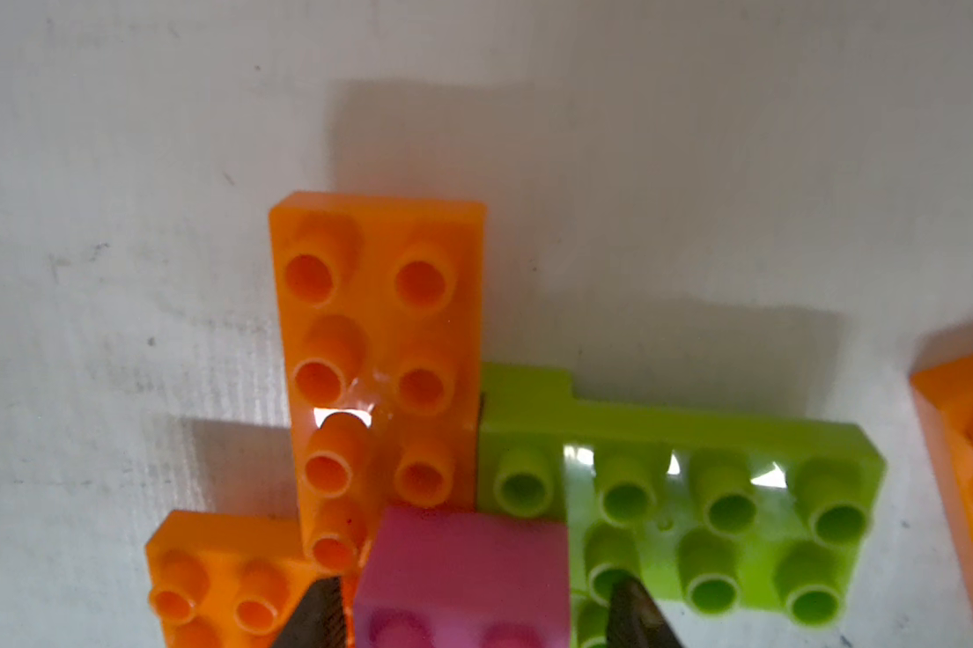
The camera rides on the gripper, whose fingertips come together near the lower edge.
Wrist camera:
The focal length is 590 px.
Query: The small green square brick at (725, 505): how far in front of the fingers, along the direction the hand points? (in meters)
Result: Looks like 0.009 m.
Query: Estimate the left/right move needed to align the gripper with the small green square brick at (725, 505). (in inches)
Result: From here, 1.6 in right.
